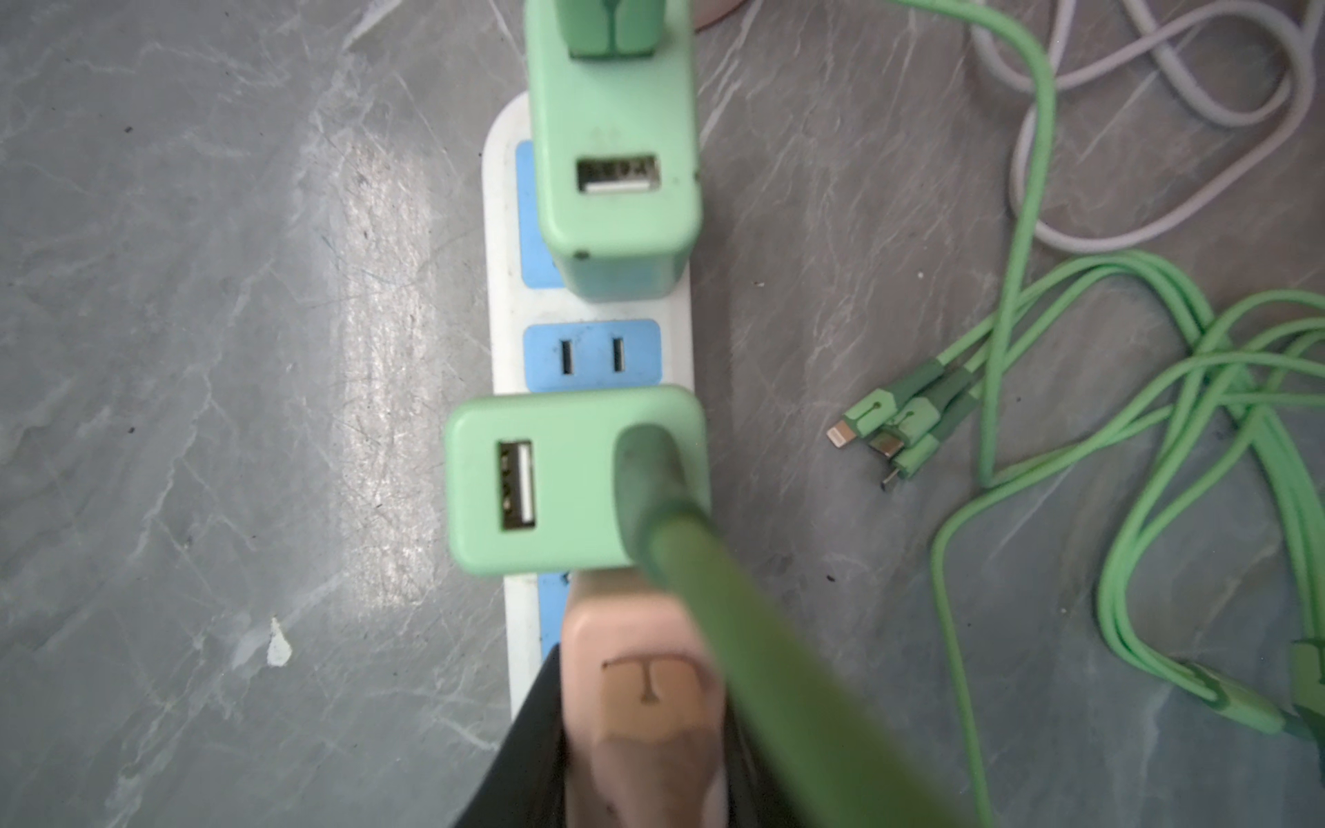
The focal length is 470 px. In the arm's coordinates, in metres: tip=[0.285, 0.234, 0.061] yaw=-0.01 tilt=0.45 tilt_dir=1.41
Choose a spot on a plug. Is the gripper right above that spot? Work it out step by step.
Plug: at (638, 716)
Going straight down, the gripper lands at: (641, 665)
Offset right in the image ~ -0.003 m
Offset up in the image ~ 0.010 m (as if seen from straight overhead; perspective puts the point's pixel below the landing spot)
Image right, in the arm's axes = (cos(yaw), sin(yaw)) = (cos(-0.01), sin(-0.01)) = (1.000, -0.010)
Image up, in the arm's axes = (-sin(yaw), cos(yaw)) = (0.010, 1.000)
Move = offset right * image right + offset up * image up = -0.003 * (1.000, -0.010) + 0.010 * (0.010, 1.000) = (-0.003, 0.010) m
Target = tip + move = (0.285, 0.234) + (-0.003, 0.010) = (0.282, 0.244) m
Distance to move = sqrt((-0.003)**2 + 0.010**2) = 0.010 m
Lined up (within 0.02 m)? 0.010 < 0.02, so yes
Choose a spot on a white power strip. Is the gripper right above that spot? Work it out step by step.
White power strip: at (506, 373)
Going straight down, the gripper lands at: (641, 665)
Offset right in the image ~ -0.029 m
Offset up in the image ~ 0.056 m
Image right, in the arm's axes = (cos(yaw), sin(yaw)) = (cos(-0.01), sin(-0.01)) = (1.000, -0.010)
Image up, in the arm's axes = (-sin(yaw), cos(yaw)) = (0.010, 1.000)
Move = offset right * image right + offset up * image up = -0.029 * (1.000, -0.010) + 0.056 * (0.010, 1.000) = (-0.028, 0.056) m
Target = tip + move = (0.285, 0.234) + (-0.028, 0.056) = (0.257, 0.290) m
Distance to move = sqrt((-0.028)**2 + 0.056**2) = 0.063 m
Lined up (within 0.02 m)? 0.063 >= 0.02, so no
